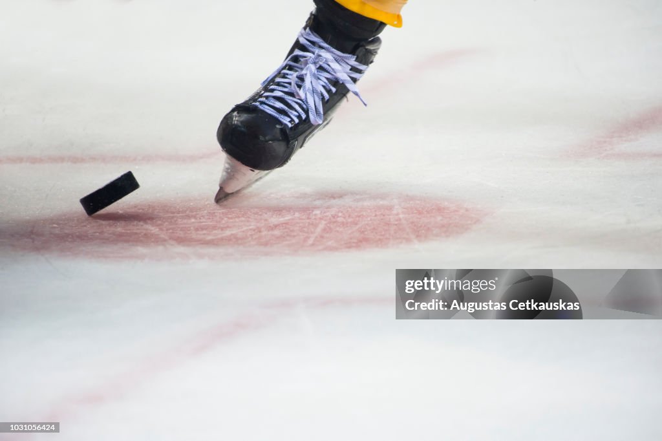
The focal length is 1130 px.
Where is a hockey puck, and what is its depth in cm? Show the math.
Pixel: (109, 193)
Edges: (83, 209), (135, 178)
Apparent size = sqrt((135 - 83)**2 + (209 - 178)**2) = 61 px
Physical size ~ 7.5 cm
Distance = focal length * physical size / apparent size = 1130 * 7.5 / 61 = 138.9 cm
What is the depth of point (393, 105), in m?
1.871
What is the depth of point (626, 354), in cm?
114.1
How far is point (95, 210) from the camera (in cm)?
142.9
